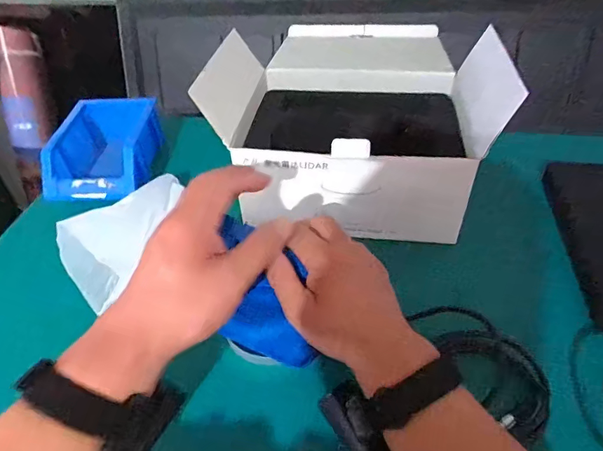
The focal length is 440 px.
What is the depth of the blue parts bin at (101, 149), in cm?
61.1
